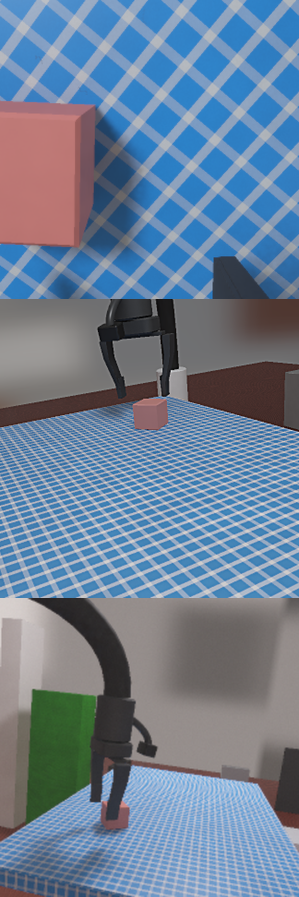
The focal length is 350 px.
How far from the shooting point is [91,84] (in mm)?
148

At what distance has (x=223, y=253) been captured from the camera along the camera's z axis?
0.547 ft

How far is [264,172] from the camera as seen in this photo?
15.9 centimetres

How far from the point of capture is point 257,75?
0.493 feet

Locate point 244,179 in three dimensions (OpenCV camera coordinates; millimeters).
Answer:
(42, 14, 160)

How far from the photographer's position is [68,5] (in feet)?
0.463

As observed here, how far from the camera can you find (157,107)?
0.151m

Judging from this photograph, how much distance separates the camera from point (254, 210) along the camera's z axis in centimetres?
16.3

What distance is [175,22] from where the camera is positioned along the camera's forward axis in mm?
144

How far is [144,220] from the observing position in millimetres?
162
